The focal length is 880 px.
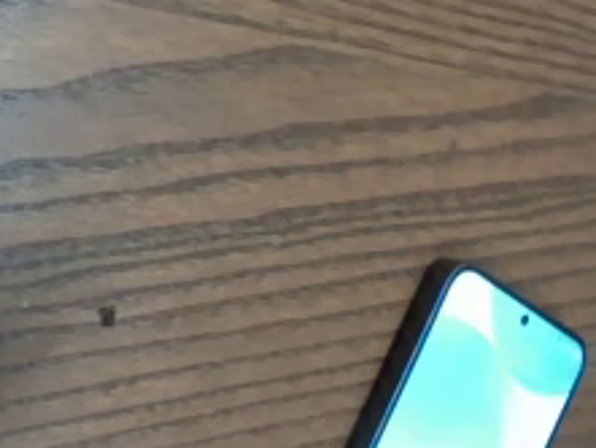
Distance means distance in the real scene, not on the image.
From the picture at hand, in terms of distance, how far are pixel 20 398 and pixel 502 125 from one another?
163mm

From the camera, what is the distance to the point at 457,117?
26.2 cm

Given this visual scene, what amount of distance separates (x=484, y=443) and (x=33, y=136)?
0.170 m

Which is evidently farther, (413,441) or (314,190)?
(413,441)

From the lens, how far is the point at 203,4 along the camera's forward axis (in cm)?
20.3

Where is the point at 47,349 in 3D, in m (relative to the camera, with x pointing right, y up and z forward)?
(-0.056, -0.028, 0.188)

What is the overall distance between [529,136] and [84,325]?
15.4cm

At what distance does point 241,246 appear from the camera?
8.64 inches

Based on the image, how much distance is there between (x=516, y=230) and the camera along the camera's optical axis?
0.939ft

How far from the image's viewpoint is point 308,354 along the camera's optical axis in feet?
0.783

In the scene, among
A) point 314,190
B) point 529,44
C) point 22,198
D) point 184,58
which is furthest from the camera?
point 529,44

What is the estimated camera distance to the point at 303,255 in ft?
0.762

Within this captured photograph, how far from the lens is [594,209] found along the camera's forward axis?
12.21 inches

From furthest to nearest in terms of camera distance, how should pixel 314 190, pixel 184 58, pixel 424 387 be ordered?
pixel 424 387 → pixel 314 190 → pixel 184 58

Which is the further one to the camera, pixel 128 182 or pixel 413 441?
pixel 413 441

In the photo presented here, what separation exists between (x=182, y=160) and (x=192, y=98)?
0.57 inches

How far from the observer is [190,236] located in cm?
20.9

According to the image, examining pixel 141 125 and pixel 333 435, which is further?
pixel 333 435

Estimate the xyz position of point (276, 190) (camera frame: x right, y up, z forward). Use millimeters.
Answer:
(-6, 8, 224)

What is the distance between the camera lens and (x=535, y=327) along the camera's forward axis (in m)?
0.283

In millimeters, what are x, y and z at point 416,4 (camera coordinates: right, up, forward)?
(29, 57, 246)

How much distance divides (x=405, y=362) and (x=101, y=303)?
97 millimetres

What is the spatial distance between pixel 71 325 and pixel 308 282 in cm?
6.9
